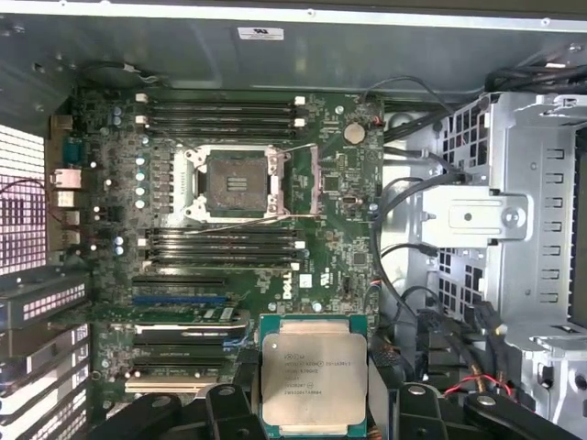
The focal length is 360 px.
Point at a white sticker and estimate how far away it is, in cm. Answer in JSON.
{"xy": [270, 34], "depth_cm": 24.6}
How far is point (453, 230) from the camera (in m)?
0.282
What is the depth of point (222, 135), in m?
0.353
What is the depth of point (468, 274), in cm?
31.5
